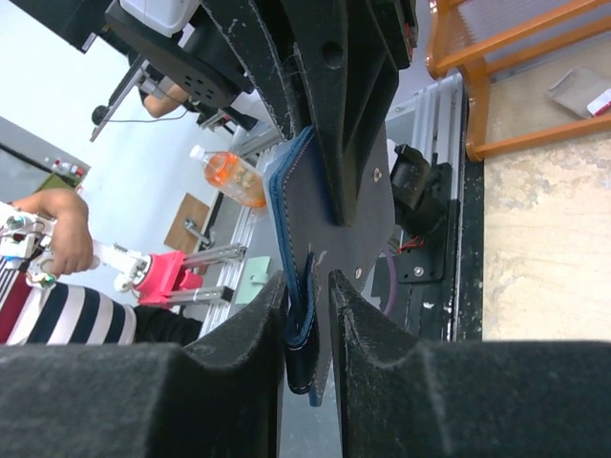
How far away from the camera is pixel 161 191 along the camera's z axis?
2.77 metres

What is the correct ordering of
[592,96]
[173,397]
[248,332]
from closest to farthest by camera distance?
[173,397] → [248,332] → [592,96]

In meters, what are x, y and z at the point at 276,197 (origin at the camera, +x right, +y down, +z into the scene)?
(-0.012, -0.012, 0.124)

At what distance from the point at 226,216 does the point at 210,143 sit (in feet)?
2.24

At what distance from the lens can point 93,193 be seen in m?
2.44

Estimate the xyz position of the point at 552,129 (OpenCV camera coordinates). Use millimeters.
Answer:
(308, -134, 475)

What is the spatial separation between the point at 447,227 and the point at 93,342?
990 mm

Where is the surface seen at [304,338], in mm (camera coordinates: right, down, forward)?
(-3, 35, 127)

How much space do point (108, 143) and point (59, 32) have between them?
1.76 metres

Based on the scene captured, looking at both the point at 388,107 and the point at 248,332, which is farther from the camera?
the point at 388,107

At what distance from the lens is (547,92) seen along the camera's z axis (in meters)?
0.52

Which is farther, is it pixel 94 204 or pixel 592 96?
pixel 94 204

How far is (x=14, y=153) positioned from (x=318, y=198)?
287.9 cm

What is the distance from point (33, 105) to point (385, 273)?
264.3cm

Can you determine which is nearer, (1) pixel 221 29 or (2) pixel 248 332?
(2) pixel 248 332

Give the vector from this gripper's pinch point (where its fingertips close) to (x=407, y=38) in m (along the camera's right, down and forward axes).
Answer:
(0.044, -0.104, 0.018)

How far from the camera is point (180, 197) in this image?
287.0 cm

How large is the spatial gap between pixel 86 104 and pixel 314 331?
2.95m

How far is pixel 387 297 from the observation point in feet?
1.82

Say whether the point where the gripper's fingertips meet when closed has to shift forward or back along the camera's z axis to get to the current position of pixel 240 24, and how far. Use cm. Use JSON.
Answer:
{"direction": "back", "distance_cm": 1.9}

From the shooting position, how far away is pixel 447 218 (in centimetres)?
54.3

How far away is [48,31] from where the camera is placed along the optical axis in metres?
2.38

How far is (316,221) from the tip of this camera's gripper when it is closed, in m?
0.02

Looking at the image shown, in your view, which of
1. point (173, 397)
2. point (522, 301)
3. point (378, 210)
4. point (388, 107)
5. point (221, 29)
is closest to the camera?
point (173, 397)

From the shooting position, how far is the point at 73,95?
2442mm

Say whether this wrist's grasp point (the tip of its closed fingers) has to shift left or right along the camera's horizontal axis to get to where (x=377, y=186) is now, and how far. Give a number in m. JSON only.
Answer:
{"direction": "right", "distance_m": 0.041}

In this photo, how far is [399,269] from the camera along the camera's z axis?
56.0 cm
